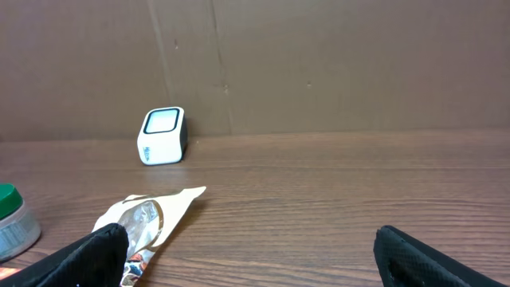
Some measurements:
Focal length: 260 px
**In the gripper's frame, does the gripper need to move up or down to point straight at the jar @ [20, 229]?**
down

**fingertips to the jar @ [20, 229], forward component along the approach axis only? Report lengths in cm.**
18.7 cm

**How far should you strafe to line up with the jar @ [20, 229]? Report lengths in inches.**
left: 12.2 in

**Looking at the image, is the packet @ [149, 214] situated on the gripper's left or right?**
left

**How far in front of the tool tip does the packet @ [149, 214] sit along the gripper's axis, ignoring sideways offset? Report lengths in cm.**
19.4 cm

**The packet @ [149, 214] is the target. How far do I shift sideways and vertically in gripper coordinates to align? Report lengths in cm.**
left: 13.6 cm, then down: 15.4 cm

